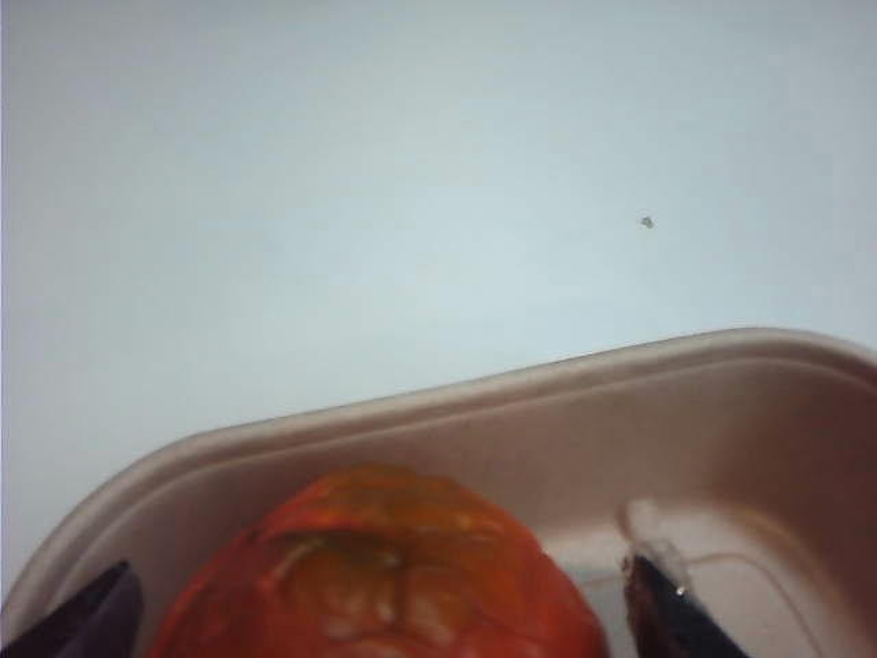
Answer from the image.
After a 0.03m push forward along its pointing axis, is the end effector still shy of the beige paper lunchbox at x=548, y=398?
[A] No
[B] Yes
B
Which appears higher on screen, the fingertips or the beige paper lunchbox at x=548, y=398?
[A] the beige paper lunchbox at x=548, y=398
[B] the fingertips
A
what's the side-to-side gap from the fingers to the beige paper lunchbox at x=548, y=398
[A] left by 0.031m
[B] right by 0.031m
B
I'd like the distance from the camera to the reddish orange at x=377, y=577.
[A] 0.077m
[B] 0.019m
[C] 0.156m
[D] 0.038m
A
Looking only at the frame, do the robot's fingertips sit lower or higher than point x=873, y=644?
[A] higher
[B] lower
A
